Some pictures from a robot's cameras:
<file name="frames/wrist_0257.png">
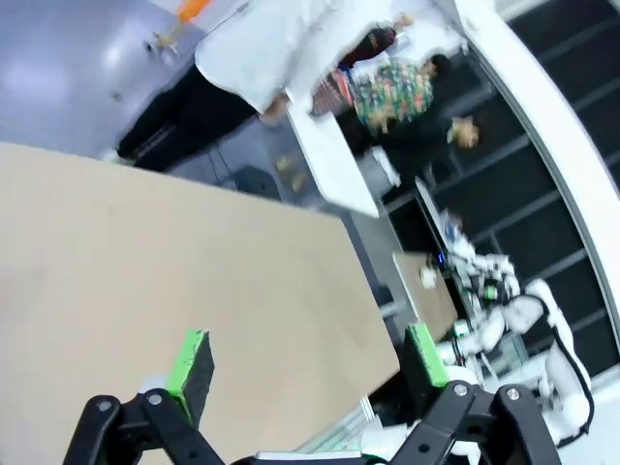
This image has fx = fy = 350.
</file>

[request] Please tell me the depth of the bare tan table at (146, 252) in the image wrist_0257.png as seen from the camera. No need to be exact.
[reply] 0.6 metres from the camera.
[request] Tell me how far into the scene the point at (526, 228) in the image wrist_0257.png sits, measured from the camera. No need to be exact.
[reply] Approximately 3.5 metres.
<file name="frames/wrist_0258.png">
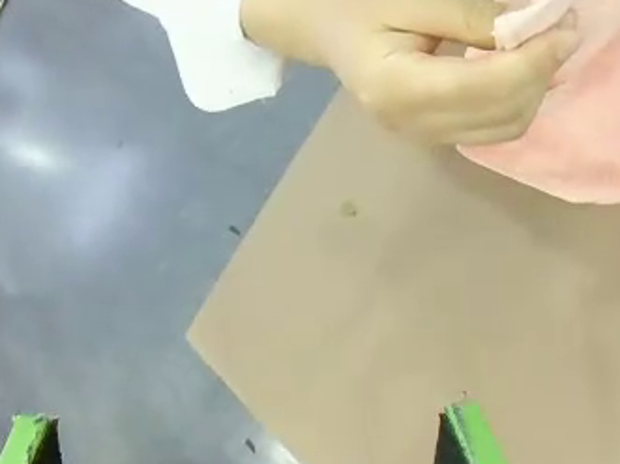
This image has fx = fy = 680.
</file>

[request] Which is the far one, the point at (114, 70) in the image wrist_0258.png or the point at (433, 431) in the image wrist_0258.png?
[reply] The point at (114, 70) in the image wrist_0258.png is the more distant one.
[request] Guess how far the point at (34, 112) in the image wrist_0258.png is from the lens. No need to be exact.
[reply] Maybe 2.6 metres.
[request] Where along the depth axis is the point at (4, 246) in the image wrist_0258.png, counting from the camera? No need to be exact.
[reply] Around 2.5 metres.
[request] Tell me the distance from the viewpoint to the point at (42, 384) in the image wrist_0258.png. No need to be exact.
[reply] That's 2.3 metres.
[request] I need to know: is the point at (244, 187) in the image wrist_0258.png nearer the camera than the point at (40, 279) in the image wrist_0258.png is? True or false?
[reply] True
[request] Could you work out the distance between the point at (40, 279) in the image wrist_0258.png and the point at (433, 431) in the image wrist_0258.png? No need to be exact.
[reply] approx 2.1 metres
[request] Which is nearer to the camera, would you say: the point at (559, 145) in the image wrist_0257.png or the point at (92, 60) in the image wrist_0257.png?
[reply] The closer one is the point at (92, 60) in the image wrist_0257.png.
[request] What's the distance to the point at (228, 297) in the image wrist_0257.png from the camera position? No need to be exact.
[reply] 0.7 metres.
